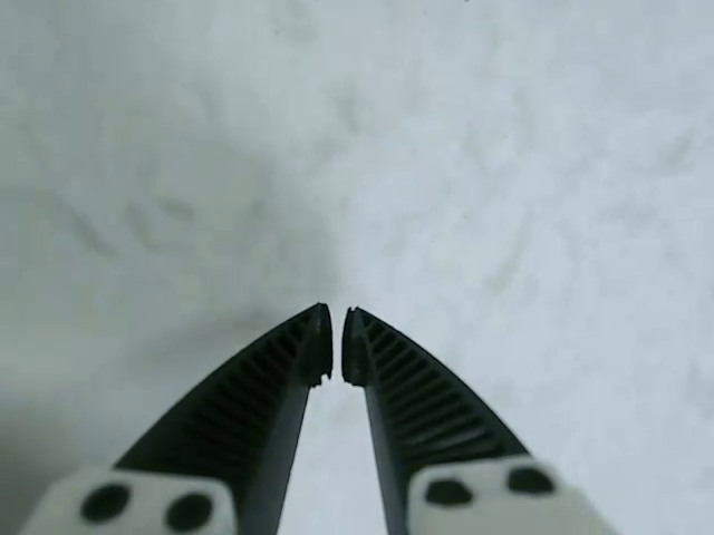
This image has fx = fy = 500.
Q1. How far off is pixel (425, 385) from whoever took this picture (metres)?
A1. About 0.101 metres.

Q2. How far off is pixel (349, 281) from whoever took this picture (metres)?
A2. About 0.163 metres.

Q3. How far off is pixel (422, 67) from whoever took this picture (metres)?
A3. About 0.162 metres.

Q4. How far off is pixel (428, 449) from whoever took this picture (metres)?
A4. About 0.087 metres.

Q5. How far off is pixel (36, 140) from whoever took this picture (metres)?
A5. About 0.138 metres.

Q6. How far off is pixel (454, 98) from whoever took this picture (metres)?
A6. About 0.165 metres.

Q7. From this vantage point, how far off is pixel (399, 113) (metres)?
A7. About 0.162 metres.

